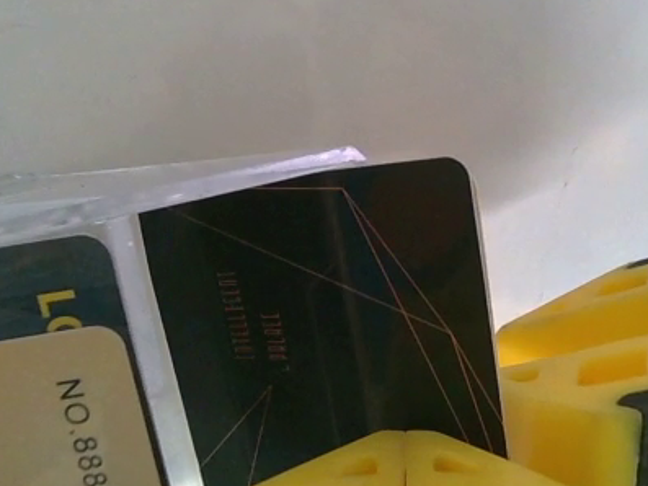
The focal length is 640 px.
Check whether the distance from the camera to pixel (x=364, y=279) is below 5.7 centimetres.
No.
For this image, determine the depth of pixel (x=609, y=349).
9.5 centimetres.
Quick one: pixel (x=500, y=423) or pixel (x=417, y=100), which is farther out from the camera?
Pixel (x=417, y=100).
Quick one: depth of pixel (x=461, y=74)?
17.6 centimetres.
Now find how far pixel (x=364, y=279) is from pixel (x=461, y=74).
10.9 centimetres.
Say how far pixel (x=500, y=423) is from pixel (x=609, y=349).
2.2 centimetres.
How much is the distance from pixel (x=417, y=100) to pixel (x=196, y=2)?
6.3 centimetres.
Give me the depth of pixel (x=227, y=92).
14.1 centimetres.
